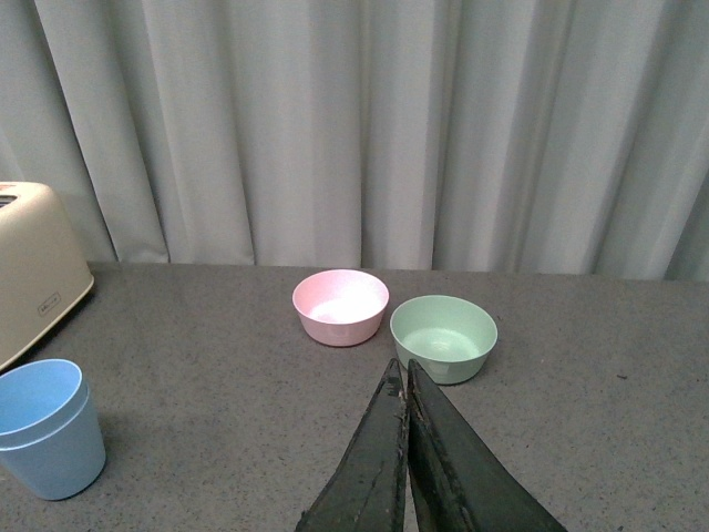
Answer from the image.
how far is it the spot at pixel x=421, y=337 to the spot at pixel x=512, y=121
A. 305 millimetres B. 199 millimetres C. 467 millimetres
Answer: A
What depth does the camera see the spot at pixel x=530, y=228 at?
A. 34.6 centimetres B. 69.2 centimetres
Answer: B
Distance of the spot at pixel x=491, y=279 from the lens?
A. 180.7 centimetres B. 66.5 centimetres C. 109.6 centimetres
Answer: B
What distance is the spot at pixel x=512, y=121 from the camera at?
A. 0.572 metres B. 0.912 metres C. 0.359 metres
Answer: A
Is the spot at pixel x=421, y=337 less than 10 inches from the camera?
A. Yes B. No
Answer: B
